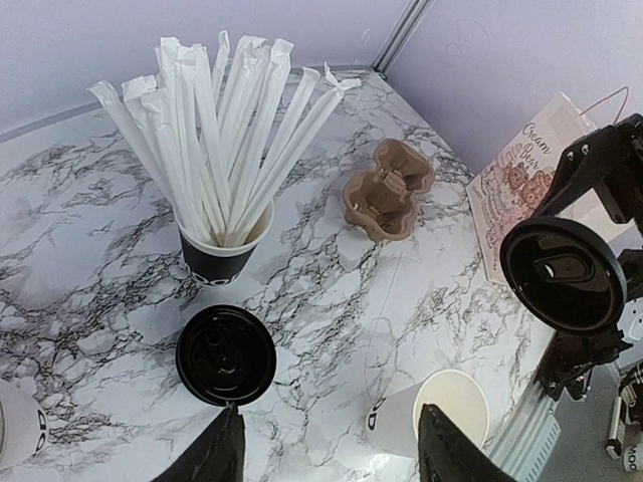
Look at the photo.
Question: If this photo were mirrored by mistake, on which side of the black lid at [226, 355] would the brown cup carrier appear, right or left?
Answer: left

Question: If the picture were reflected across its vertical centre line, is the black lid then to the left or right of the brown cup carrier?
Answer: right

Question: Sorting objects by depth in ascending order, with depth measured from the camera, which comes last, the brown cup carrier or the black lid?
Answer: the brown cup carrier

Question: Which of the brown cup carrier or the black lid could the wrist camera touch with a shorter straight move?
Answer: the black lid

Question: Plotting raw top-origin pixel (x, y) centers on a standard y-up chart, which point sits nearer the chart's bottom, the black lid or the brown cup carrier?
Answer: the brown cup carrier

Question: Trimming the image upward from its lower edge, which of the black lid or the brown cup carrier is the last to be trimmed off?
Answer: the brown cup carrier

